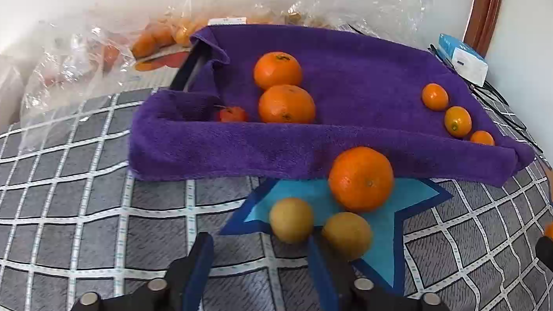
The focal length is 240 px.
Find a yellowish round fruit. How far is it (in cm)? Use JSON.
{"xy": [290, 217], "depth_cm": 11.9}
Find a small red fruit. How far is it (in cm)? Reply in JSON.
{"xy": [229, 114], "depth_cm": 16.2}
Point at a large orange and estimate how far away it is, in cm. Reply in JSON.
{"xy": [360, 176], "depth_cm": 12.4}
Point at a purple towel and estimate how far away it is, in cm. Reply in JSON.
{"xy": [364, 84], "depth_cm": 23.1}
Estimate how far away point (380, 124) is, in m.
0.189
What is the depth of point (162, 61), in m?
0.276
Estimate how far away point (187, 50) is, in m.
0.296
